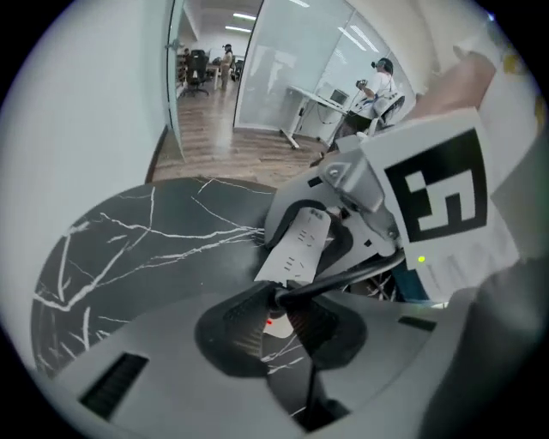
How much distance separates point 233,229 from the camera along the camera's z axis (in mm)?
164

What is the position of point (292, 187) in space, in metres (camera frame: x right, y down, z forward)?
(0.016, -0.028, 0.108)

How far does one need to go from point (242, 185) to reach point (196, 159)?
4.404 ft

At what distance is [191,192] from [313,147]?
2422 millimetres

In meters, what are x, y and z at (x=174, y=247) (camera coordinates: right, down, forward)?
(-0.118, 0.032, 0.128)

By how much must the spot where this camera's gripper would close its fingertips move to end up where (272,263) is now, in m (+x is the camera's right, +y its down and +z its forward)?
(-0.011, -0.008, 0.019)

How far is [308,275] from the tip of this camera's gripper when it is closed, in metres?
0.038

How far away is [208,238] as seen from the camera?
0.147 metres

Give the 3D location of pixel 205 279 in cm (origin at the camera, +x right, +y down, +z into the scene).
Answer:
(-7.5, 6.5, 12.4)

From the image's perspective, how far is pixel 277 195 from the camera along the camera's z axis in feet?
0.389

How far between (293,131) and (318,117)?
533 millimetres

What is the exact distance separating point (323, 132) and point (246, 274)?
2880 mm

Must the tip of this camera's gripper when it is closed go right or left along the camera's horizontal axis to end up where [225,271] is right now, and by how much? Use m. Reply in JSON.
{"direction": "left", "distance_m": 0.064}

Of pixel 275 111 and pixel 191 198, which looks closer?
pixel 191 198

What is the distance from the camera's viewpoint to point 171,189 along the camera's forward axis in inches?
6.36

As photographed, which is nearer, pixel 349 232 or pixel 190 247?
pixel 349 232

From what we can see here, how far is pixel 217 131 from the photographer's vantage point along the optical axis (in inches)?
59.00

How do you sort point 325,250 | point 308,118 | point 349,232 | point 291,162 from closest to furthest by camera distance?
point 349,232 < point 325,250 < point 291,162 < point 308,118

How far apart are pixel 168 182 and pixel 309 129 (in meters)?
2.559

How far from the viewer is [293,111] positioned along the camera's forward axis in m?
1.690

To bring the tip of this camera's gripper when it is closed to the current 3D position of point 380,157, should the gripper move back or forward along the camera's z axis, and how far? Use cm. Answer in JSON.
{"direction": "back", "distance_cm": 6.3}

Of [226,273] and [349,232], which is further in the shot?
[226,273]

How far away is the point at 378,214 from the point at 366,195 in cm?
2.6

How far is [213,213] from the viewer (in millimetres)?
166

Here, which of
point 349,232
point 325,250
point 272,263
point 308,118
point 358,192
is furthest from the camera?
point 308,118

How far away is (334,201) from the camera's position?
0.098 m

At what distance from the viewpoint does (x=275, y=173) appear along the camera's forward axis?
4.452 ft
